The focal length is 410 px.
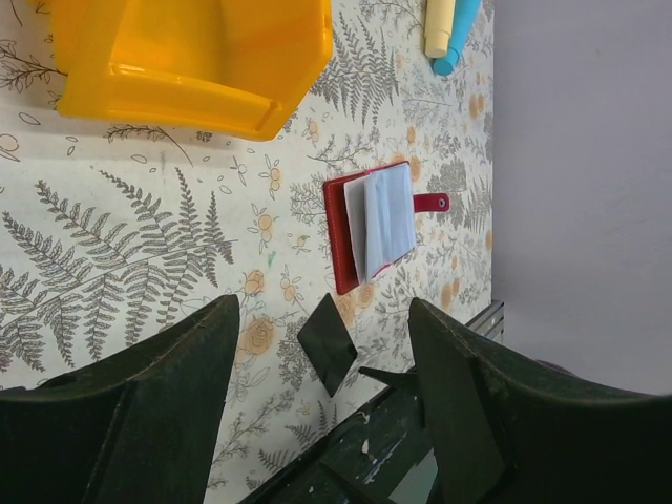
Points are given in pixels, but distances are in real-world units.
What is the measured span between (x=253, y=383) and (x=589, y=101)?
72.7 cm

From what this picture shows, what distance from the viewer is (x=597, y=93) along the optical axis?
0.683 m

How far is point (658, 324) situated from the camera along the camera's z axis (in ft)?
2.219

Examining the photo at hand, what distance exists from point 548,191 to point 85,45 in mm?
775

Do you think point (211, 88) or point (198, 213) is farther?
point (198, 213)

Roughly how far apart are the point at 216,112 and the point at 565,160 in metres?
0.705

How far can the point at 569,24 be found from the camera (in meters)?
0.694

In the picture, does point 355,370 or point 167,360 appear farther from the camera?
point 355,370

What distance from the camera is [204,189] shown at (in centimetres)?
25.5

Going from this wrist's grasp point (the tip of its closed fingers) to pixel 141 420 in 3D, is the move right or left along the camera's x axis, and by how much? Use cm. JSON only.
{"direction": "left", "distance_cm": 3.1}

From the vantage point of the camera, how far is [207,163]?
256 mm

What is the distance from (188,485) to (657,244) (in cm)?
80.9

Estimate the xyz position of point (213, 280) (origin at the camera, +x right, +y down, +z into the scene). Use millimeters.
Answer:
(-74, 16, 264)

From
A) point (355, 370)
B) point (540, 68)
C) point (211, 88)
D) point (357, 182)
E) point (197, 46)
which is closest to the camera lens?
point (211, 88)

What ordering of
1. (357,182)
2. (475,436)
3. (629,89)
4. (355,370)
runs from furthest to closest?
(629,89)
(355,370)
(357,182)
(475,436)

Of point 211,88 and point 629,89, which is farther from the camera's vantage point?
point 629,89

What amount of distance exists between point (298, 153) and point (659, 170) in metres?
0.644

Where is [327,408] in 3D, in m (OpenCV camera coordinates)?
(-0.001, 0.139, 0.373)

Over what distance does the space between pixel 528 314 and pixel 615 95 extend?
1.355 ft

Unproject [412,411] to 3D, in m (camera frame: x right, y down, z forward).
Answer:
(0.107, 0.198, 0.522)

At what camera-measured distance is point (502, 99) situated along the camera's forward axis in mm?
766

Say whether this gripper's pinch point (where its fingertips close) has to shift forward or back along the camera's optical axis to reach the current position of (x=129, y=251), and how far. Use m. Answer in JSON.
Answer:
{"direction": "forward", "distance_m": 0.070}

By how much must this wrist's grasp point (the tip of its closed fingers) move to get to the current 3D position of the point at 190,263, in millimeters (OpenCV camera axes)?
(-82, -14, 101)

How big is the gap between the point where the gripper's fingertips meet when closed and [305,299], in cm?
19.2

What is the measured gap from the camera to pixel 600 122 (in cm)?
68.6

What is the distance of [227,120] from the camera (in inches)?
8.76

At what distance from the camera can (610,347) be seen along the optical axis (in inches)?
28.59
